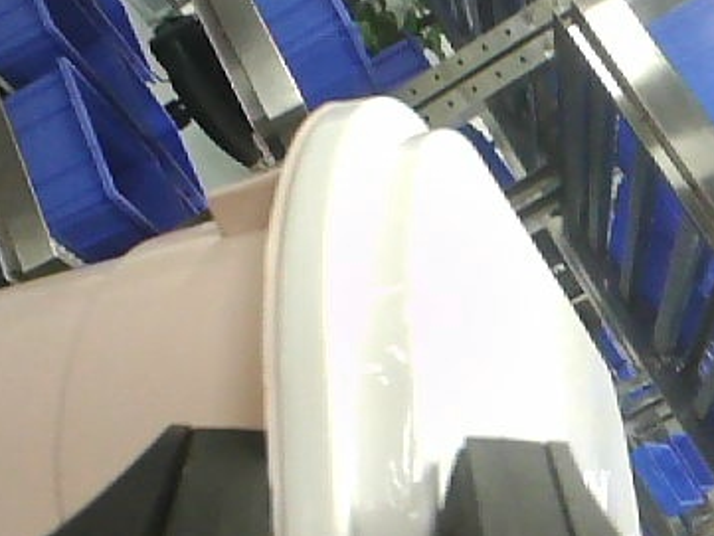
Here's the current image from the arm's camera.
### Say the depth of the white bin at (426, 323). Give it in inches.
around 5 inches

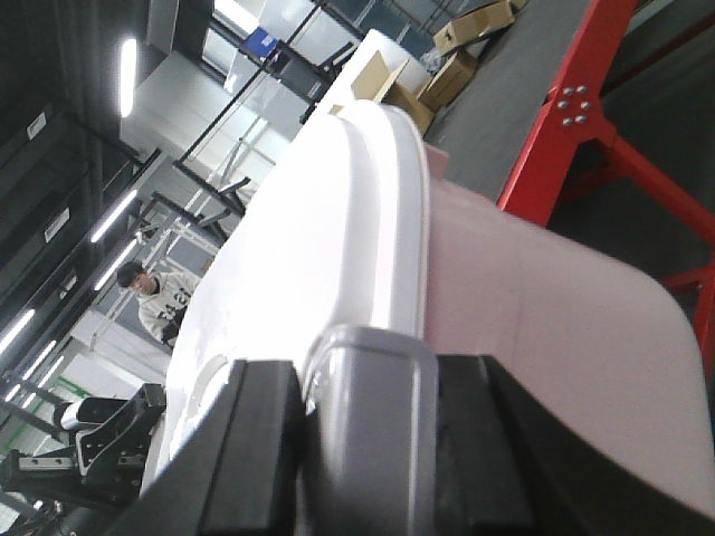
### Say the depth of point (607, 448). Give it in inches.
around 6 inches

